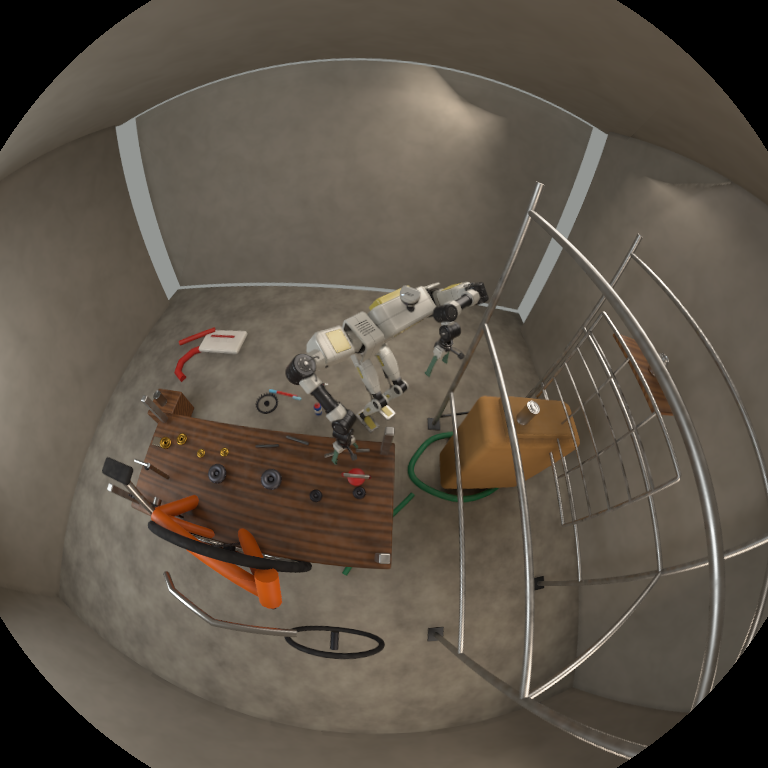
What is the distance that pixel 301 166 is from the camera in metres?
2.248

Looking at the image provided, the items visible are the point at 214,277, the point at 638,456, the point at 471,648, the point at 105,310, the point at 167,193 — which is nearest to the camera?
the point at 638,456

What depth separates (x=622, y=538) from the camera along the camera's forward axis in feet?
4.228

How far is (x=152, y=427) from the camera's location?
2.082 meters

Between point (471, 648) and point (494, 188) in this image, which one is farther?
point (494, 188)

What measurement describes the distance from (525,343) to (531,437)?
240.3cm

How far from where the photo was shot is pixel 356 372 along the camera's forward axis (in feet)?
9.019

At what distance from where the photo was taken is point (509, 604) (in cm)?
151.8

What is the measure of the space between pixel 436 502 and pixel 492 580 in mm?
850

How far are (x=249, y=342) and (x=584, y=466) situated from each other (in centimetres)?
378.4

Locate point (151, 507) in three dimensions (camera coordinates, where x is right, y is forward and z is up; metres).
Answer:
(-1.114, 0.859, -0.592)

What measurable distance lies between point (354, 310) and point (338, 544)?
2.776 m

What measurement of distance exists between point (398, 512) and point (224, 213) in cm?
397.6

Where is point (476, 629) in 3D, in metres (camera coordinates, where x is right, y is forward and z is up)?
(0.720, 1.400, -1.910)

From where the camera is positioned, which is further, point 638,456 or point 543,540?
point 543,540

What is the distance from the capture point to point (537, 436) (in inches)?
53.36

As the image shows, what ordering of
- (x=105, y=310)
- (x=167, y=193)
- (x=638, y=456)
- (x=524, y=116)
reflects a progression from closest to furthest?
(x=638, y=456) → (x=524, y=116) → (x=105, y=310) → (x=167, y=193)

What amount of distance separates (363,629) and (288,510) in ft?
3.942

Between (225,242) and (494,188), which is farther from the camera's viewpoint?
(225,242)

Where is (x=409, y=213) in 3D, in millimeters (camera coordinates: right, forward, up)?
(301, 2747, 2010)

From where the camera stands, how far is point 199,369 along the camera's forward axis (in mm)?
2570

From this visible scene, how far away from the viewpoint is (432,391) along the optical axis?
270.0cm

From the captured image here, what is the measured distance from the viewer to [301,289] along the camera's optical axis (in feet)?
11.549
